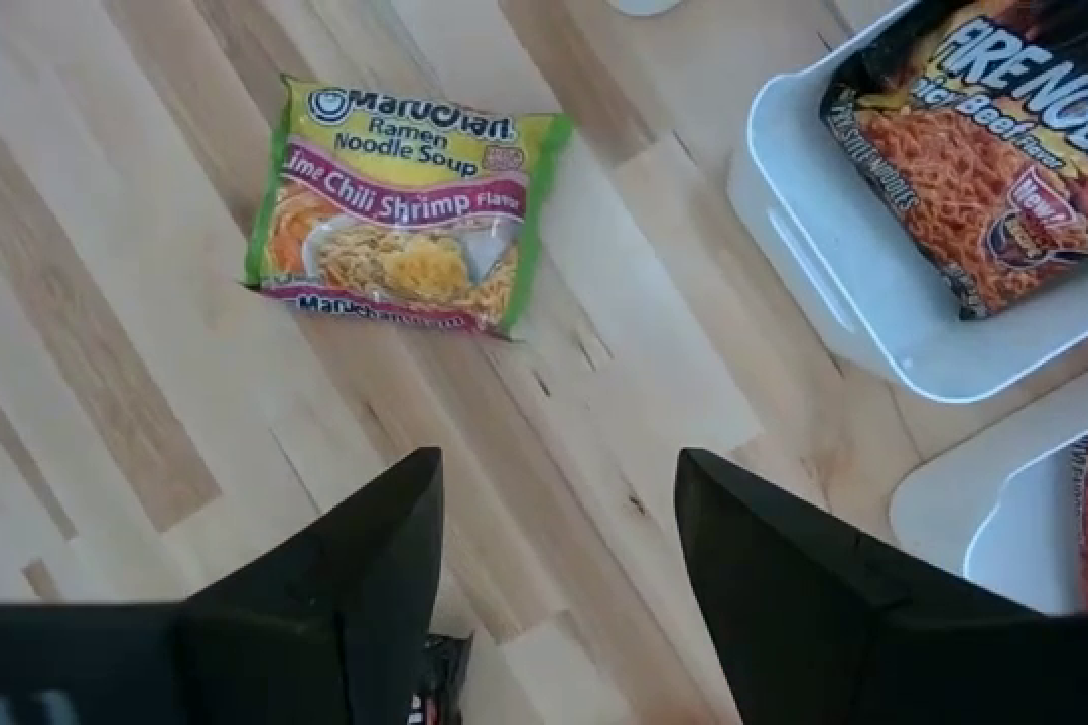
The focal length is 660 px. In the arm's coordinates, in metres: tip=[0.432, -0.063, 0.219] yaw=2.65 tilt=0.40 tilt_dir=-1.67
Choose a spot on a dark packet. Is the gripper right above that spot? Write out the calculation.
Dark packet: pixel (978, 164)
Where the gripper would land: (592, 407)
Error right in the picture ≈ 0.153 m
Error up in the picture ≈ 0.100 m
Picture right, in the arm's axes = (cos(yaw), sin(yaw)) = (cos(2.65), sin(2.65)) = (-0.882, 0.472)
Picture up, in the arm's axes = (-sin(yaw), cos(yaw)) = (-0.472, -0.882)
Move = error right × picture right + error up × picture up = 0.153 × (-0.882, 0.472) + 0.100 × (-0.472, -0.882) = (-0.182, -0.016) m
Goal = tip + move = (0.432, -0.063) + (-0.182, -0.016) = (0.250, -0.079) m
Distance to move = √((-0.182)² + (-0.016)²) = 0.183 m
Lined up (within 0.02 m)? 0.183 ≥ 0.02, so no
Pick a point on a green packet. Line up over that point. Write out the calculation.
Green packet: pixel (393, 202)
Where the gripper would land: (592, 407)
Error right in the picture ≈ -0.089 m
Error up in the picture ≈ 0.096 m
Picture right, in the arm's axes = (cos(yaw), sin(yaw)) = (cos(2.65), sin(2.65)) = (-0.882, 0.472)
Picture up, in the arm's axes = (-sin(yaw), cos(yaw)) = (-0.472, -0.882)
Move = error right × picture right + error up × picture up = -0.089 × (-0.882, 0.472) + 0.096 × (-0.472, -0.882) = (0.033, -0.127) m
Goal = tip + move = (0.432, -0.063) + (0.033, -0.127) = (0.465, -0.190) m
Distance to move = √(0.033² + (-0.127)²) = 0.131 m
Lined up to begin with (within 0.02 m)? 0.131 ≥ 0.02, so no
